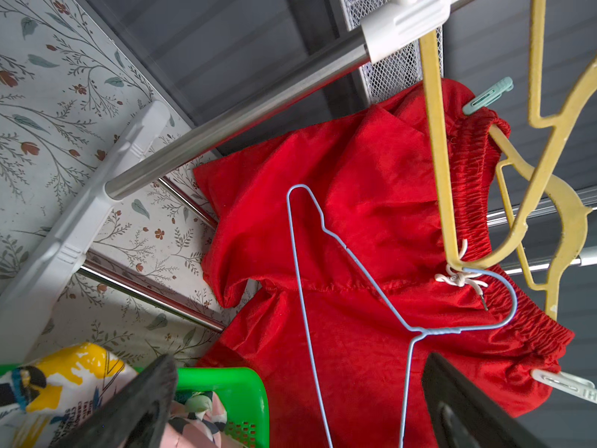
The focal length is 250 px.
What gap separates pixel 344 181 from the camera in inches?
13.65

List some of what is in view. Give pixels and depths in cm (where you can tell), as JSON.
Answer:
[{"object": "white clothespin", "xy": [580, 391], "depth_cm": 27.3}, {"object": "white yellow-blue print shorts", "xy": [68, 372], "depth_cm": 16.1}, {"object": "blue wire hanger", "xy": [440, 330]}, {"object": "mint clothespin", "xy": [489, 96], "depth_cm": 31.3}, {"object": "empty yellow hanger", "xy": [440, 155]}]

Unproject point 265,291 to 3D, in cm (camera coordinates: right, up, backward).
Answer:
(-5.5, -10.4, -41.6)

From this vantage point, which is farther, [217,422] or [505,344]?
[217,422]

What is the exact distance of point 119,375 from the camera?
0.19 meters

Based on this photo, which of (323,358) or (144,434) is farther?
(323,358)

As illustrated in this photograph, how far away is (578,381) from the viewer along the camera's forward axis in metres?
0.28

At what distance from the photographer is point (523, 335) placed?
0.957 ft

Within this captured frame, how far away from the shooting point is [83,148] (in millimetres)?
324

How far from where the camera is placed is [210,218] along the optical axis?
455mm

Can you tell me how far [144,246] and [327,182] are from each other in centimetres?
28.0

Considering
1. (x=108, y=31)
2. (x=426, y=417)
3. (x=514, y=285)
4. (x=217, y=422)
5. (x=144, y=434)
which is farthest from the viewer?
(x=108, y=31)

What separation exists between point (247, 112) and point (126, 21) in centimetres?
40.1

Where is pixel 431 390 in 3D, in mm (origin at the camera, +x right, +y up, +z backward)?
(47, -55, -89)

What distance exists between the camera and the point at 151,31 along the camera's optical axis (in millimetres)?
432

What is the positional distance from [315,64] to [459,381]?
0.622 feet

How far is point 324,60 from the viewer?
0.18 m

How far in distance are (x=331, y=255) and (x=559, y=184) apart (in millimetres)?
279
